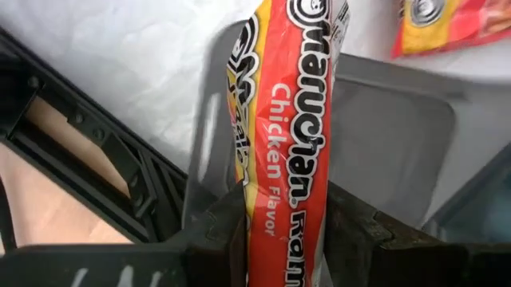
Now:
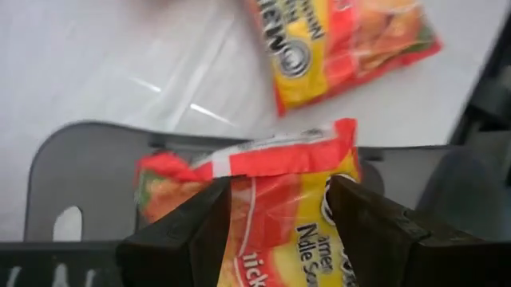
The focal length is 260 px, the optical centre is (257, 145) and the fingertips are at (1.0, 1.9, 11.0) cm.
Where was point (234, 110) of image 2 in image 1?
[347, 46]
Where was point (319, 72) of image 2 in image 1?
[444, 25]
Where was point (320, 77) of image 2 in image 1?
[443, 30]
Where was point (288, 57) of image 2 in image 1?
[422, 4]
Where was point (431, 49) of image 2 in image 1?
out of view
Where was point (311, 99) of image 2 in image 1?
[426, 50]
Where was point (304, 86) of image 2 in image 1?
[426, 36]
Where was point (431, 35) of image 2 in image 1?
out of view
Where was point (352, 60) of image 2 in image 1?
[481, 18]
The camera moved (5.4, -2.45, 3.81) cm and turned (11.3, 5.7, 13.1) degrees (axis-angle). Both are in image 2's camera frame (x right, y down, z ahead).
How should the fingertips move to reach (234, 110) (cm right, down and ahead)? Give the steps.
In image 1: (347, 46)
Lens distortion: small
Without the rotation = (347, 46) rotated by (-11.3, -5.7, -13.1) degrees = (298, 89)
Parallax in x = 298 − 234 = 64 px
Pixels from centre = 298 − 257 = 41 px
Depth = (focal length × move right − pixels from centre × move ahead) ÷ parallax = (260 × 5.4 − 41 × 3.81) ÷ 64 = (1404 − 156.21) ÷ 64 = 1247.79 ÷ 64 = 19.5 cm
Right of the camera = (x − centre x) × depth ÷ focal length = (234 − 257) × 19.5 ÷ 260 = -1.7 cm
Down from the camera = (y − centre y) × depth ÷ focal length = (110 − 145) × 19.5 ÷ 260 = -2.6 cm
From the fingertips = (right, down, depth) − fingertips = (-1.7, -2.6, 19.5) − (1.0, 1.9, 11.0) = (-2.7, -4.5, 8.5) cm
Would the fingertips close on that exact spot? no
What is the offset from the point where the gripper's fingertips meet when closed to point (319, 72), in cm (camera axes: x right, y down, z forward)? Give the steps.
In image 1: (444, 25)
Lens distortion: small
Without the rotation = (444, 25) rotated by (-11.3, -5.7, -13.1) degrees = (373, 57)
Parallax in x = 373 − 319 = 54 px
Pixels from centre = 373 − 257 = 116 px
Depth = (focal length × move right − pixels from centre × move ahead) ÷ parallax = (260 × 5.4 − 116 × 3.81) ÷ 54 = (1404 − 441.96) ÷ 54 = 962.04 ÷ 54 = 17.8 cm
Right of the camera = (x − centre x) × depth ÷ focal length = (319 − 257) × 17.8 ÷ 260 = 4.2 cm
Down from the camera = (y − centre y) × depth ÷ focal length = (72 − 145) × 17.8 ÷ 260 = -5.0 cm
From the fingertips = (right, down, depth) − fingertips = (4.2, -5.0, 17.8) − (1.0, 1.9, 11.0) = (3.2, -6.9, 6.8) cm
Would the fingertips close on that exact spot? no
